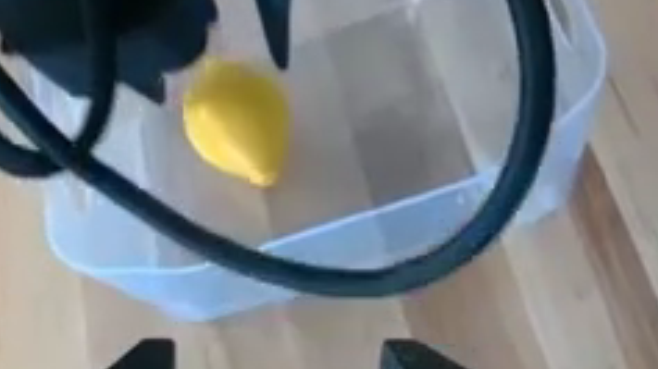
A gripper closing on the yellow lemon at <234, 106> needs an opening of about 2 inches.
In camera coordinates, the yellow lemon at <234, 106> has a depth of 15 inches.
